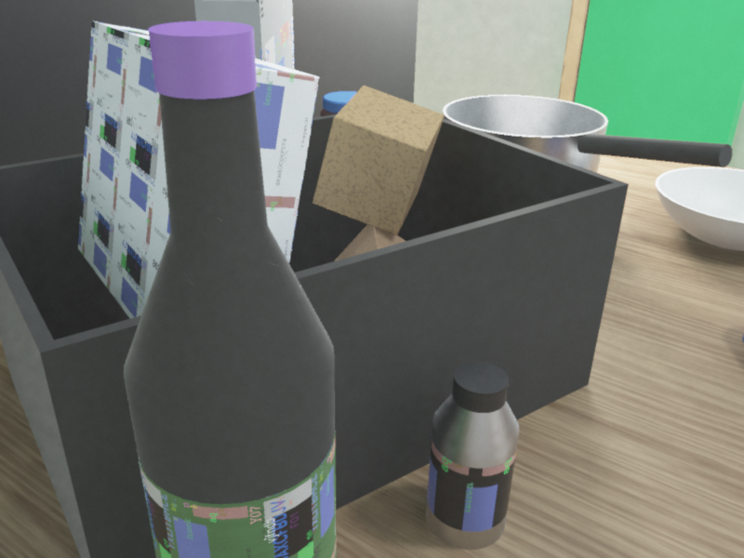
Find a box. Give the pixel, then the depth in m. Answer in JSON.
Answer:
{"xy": [377, 158], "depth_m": 0.503}

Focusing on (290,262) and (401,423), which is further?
(290,262)

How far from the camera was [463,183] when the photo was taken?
610 millimetres

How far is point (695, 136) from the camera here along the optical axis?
3001 mm

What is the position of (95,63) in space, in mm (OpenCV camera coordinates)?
(-181, -141, 455)

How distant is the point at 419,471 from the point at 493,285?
0.446ft

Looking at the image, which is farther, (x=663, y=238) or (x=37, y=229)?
(x=663, y=238)

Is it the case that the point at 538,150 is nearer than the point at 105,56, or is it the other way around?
the point at 105,56

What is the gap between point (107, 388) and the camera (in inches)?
12.14

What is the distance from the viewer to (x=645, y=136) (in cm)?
312.2

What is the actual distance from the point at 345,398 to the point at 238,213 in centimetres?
20.5

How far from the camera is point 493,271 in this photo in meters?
0.431

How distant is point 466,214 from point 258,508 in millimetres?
418

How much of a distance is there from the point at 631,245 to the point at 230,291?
26.42 inches

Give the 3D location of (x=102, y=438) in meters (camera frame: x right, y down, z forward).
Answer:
(-0.123, 0.073, 0.317)

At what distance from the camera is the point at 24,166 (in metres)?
0.489

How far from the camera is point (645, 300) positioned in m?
0.681

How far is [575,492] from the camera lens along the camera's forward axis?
1.484ft
